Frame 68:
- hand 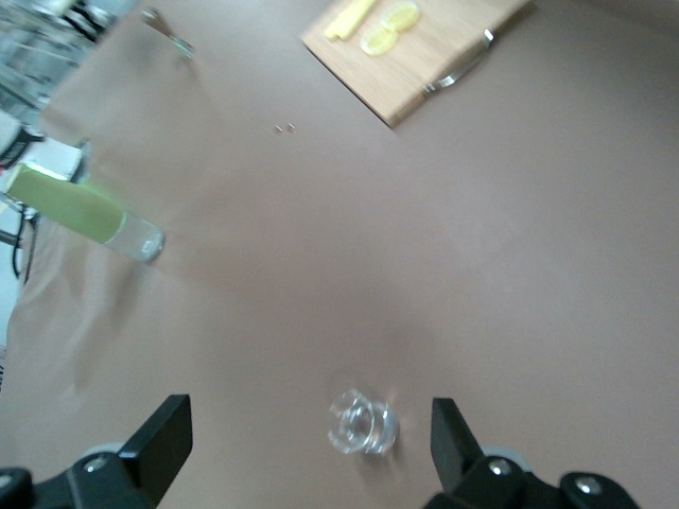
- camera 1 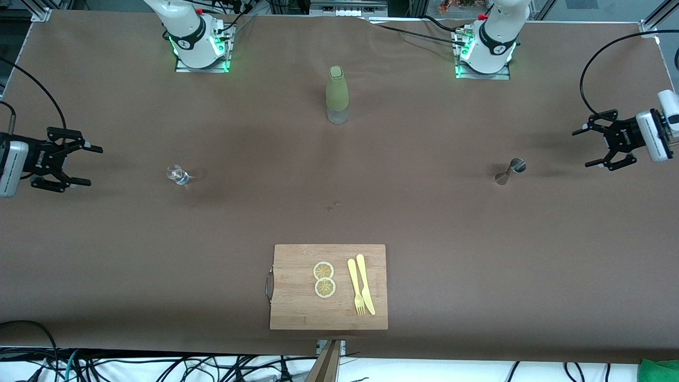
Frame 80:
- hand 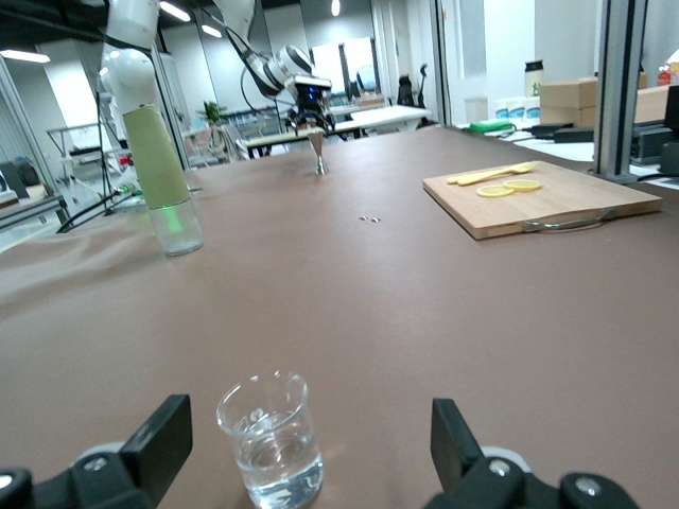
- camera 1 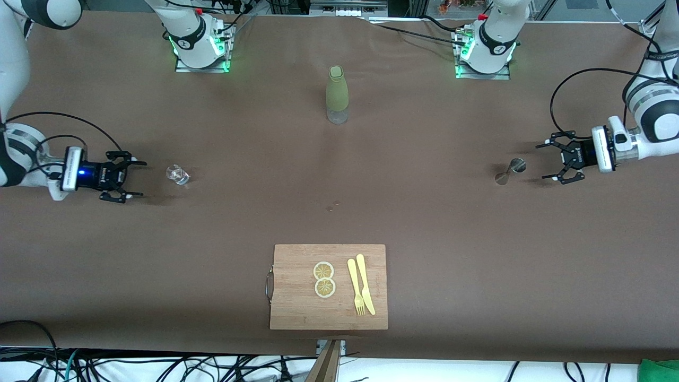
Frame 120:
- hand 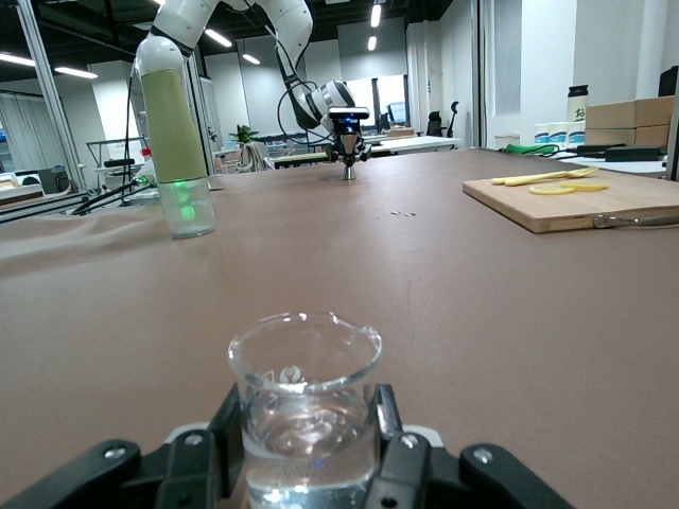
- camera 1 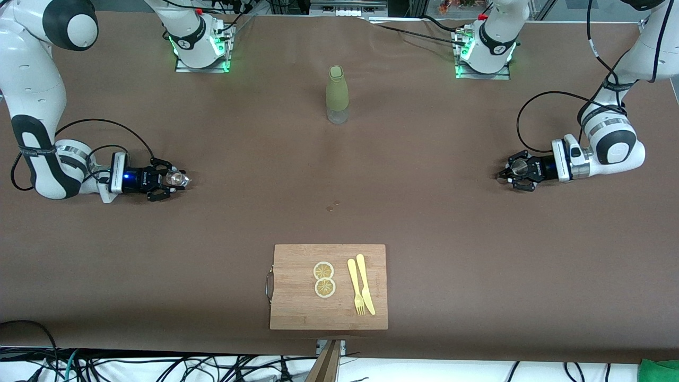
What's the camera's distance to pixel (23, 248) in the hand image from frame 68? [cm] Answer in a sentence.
I'd say 104.1 centimeters.
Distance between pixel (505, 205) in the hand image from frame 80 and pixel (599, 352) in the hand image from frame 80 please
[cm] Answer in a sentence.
My estimate is 33.0 centimeters.
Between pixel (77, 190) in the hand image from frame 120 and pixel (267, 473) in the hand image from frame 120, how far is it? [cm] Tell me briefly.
Roughly 211.7 centimeters.
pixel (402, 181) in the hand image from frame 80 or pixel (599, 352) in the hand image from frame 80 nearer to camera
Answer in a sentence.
The closer one is pixel (599, 352) in the hand image from frame 80.
